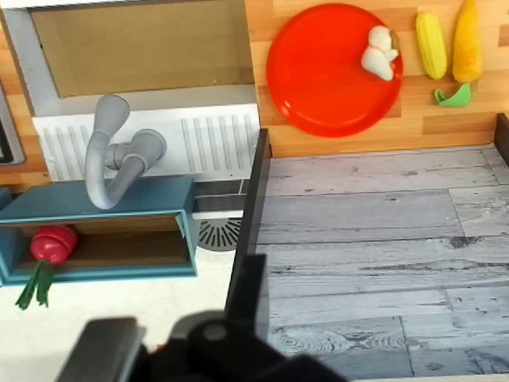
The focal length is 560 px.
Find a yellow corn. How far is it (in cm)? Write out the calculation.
Location: (428, 23)
Edge pixels: (425, 11), (438, 79)
Apparent size = √((438 − 425)² + (79 − 11)²) = 69 px
Physical size ≈ 8.4 cm
Distance = focal length × physical size ÷ apparent size = 560 × 8.4 ÷ 69 = 68.2 cm
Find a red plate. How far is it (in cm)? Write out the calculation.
Location: (332, 98)
Edge pixels: (302, 11), (362, 129)
Apparent size = √((362 − 302)² + (129 − 11)²) = 132 px
Physical size ≈ 17.2 cm
Distance = focal length × physical size ÷ apparent size = 560 × 17.2 ÷ 132 = 73.0 cm
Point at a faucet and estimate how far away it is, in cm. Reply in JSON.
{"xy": [130, 158], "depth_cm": 72.7}
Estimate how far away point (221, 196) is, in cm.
78.1
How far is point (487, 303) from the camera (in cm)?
51.0
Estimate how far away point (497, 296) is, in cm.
52.0
